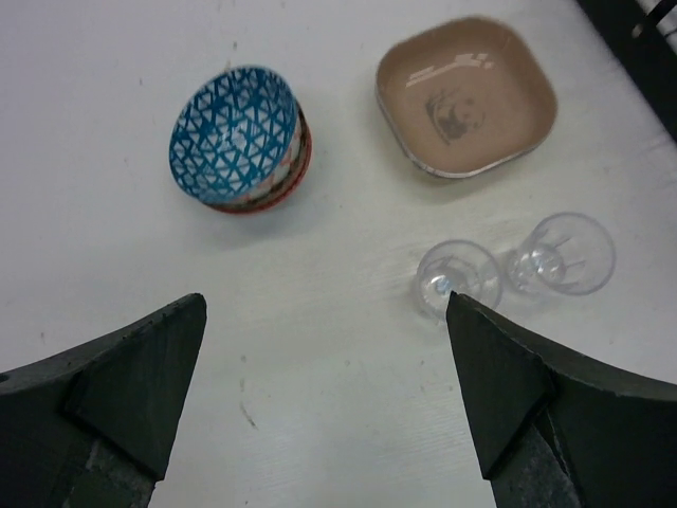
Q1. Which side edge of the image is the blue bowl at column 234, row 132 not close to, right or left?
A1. right

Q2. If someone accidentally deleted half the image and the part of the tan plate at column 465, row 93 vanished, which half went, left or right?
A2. right

